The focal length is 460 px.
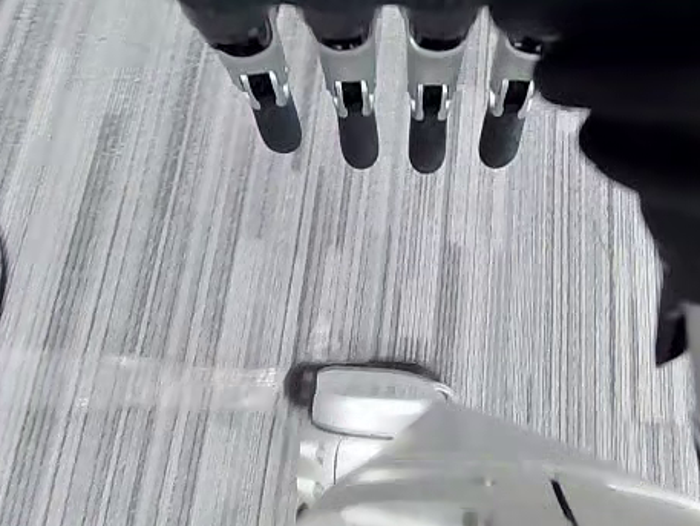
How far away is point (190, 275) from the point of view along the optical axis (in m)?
0.579

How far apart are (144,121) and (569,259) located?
2.040 feet

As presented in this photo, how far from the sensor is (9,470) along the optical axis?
0.534m

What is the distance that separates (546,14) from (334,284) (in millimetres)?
514

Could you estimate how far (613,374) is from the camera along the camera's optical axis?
0.665 meters

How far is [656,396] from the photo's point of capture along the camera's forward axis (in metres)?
0.674

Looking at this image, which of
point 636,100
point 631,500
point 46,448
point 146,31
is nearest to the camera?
point 636,100

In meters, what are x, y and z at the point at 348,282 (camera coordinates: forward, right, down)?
(0.606, -0.001, 0.026)

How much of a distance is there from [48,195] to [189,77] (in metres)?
0.219

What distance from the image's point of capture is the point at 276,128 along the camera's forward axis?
148mm

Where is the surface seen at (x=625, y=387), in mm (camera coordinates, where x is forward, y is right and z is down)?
(665, 420, 190)

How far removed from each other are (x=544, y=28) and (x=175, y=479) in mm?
574

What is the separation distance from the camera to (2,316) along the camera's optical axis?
0.552 meters

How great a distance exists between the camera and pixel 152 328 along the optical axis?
1.847 feet

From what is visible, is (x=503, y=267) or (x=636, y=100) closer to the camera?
(x=636, y=100)

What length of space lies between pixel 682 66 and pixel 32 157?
2.139ft

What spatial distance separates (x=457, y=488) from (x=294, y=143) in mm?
137

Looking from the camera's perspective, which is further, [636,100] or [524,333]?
[524,333]

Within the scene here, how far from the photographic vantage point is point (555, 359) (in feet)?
2.122

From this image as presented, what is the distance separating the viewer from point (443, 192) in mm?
661

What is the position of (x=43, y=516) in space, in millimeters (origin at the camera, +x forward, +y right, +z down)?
(531, -315, 262)

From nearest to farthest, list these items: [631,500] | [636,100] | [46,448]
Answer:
1. [636,100]
2. [631,500]
3. [46,448]
